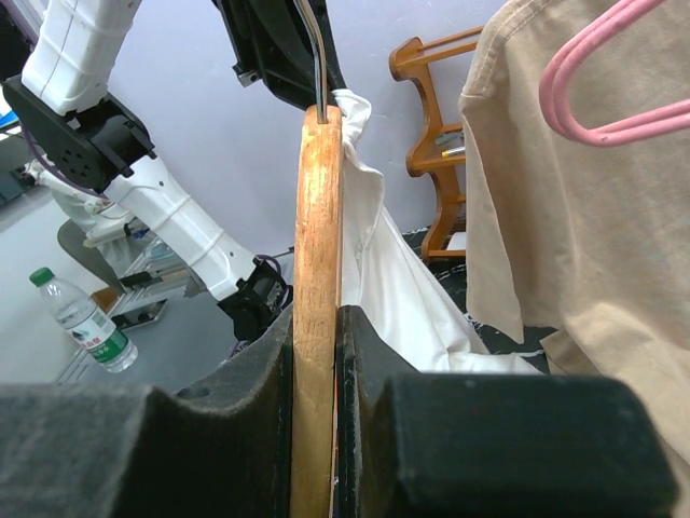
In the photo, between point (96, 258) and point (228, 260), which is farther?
point (96, 258)

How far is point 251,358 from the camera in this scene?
3.61 inches

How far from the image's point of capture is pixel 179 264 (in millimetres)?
1045

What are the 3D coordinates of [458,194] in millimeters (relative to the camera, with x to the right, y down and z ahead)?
(200, -121, 751)

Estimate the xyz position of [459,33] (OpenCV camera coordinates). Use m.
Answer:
(0.166, -0.332, 0.611)

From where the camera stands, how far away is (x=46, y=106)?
43.2cm

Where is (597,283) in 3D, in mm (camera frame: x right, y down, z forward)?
(178, 14, 298)

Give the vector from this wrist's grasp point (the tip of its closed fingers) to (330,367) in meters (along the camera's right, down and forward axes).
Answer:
(0.004, 0.009, -0.045)

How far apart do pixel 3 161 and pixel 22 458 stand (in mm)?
2759

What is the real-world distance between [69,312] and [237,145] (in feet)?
1.352

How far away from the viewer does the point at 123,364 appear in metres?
0.776

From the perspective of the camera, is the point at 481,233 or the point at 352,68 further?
the point at 352,68

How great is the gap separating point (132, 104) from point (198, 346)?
1.513 feet

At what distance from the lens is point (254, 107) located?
0.751m

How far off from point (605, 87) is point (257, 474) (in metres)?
0.268

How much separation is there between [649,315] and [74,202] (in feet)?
5.079

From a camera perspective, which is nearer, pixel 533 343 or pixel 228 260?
pixel 533 343

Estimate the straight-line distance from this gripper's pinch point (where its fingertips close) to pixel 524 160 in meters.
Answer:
0.187

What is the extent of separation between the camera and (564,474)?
30 millimetres

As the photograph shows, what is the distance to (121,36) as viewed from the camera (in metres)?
0.403

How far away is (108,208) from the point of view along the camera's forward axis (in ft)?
4.547

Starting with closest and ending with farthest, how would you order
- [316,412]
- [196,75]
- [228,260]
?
[316,412] → [228,260] → [196,75]

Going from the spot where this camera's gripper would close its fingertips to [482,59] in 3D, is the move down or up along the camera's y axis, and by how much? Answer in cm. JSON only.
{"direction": "up", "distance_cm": 13.3}

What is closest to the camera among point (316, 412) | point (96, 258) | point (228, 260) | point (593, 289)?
point (316, 412)

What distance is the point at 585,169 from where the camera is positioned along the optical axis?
26.0cm

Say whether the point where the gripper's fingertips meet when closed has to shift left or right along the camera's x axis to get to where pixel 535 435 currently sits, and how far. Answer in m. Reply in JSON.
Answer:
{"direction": "right", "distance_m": 0.022}

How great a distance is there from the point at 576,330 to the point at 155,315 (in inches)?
32.33
